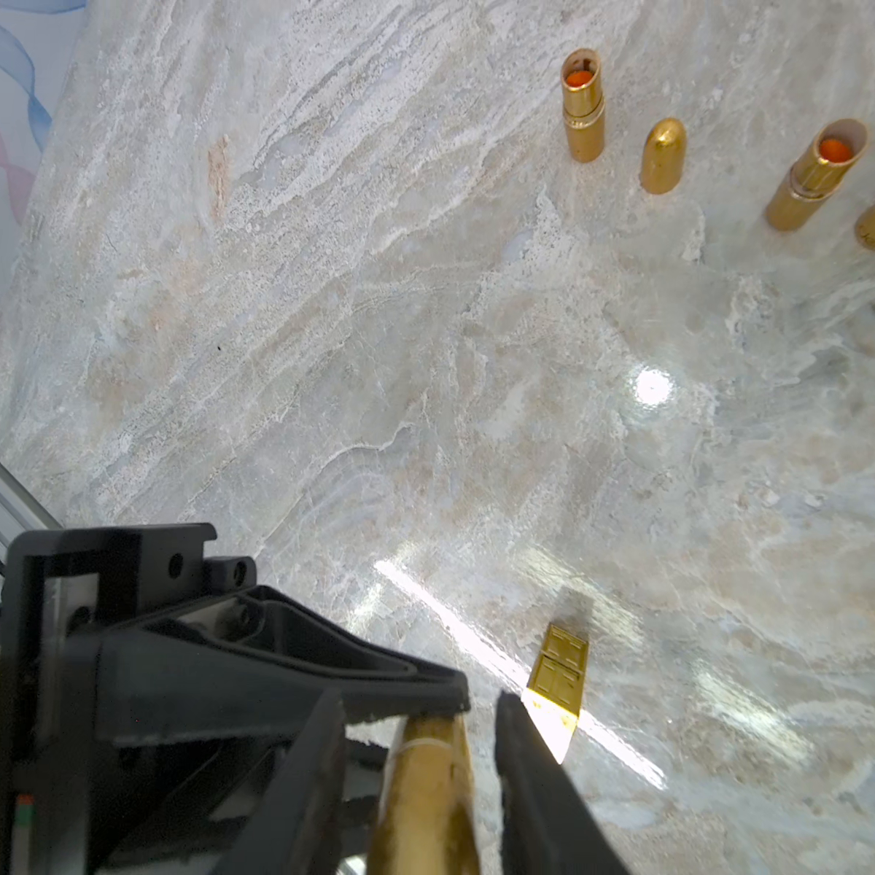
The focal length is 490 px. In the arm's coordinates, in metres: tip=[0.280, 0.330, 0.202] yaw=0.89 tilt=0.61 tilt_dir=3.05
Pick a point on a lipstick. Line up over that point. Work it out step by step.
Lipstick: at (424, 811)
Where the gripper would land: (430, 717)
Gap right in the picture ~ 0.007 m
Gap up in the picture ~ -0.005 m
Picture right, in the arm's axes = (cos(yaw), sin(yaw)) = (cos(0.89), sin(0.89)) = (0.629, 0.777)
Picture up, in the arm's axes = (-sin(yaw), cos(yaw)) = (-0.777, 0.629)
Move = gap right * picture right + gap up * picture up = 0.007 * (0.629, 0.777) + (-0.005) * (-0.777, 0.629) = (0.008, 0.002) m
Target = tip + move = (0.280, 0.330) + (0.008, 0.002) = (0.288, 0.332) m
Length of the move = sqrt(0.008**2 + 0.002**2) = 0.008 m
Already lined up (within 0.02 m)? 0.008 < 0.02, so yes
